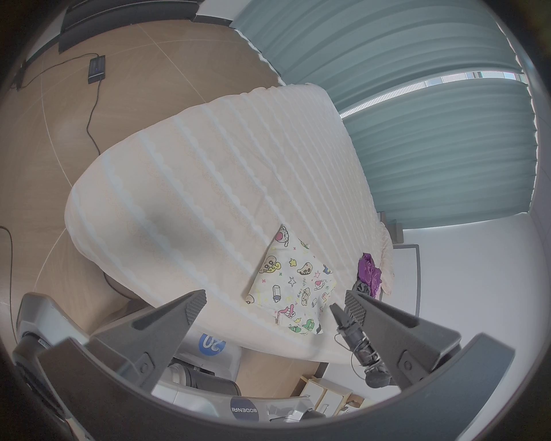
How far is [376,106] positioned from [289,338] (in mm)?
1765

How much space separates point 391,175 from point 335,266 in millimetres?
1528

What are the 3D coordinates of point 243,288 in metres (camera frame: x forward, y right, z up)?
(0.284, -0.063, -0.137)

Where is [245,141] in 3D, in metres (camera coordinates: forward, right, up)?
(0.335, -0.071, 0.193)

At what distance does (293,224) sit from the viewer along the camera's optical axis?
1.369 ft

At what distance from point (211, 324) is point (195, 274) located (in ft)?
0.341

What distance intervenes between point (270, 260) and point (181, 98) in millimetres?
936

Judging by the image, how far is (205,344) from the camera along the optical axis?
1.122 feet

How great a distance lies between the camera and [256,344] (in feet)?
0.947

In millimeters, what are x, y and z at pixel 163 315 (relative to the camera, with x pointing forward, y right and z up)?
(50, -50, -43)

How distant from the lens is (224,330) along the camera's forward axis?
243mm

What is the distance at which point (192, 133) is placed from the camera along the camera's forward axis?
0.244m

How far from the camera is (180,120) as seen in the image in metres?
0.229

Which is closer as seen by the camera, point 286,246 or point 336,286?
point 286,246

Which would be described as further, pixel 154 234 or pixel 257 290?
pixel 257 290

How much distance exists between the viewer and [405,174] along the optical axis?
128.3 cm

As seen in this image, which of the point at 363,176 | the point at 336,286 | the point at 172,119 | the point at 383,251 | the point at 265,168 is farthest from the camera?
the point at 383,251

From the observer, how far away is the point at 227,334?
0.246 meters

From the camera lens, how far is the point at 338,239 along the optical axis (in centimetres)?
62.5

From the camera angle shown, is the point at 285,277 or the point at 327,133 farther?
the point at 327,133

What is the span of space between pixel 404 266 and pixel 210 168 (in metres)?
2.109

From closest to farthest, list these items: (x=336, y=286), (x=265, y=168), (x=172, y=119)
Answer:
(x=172, y=119) < (x=265, y=168) < (x=336, y=286)

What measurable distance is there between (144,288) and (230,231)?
0.179 metres
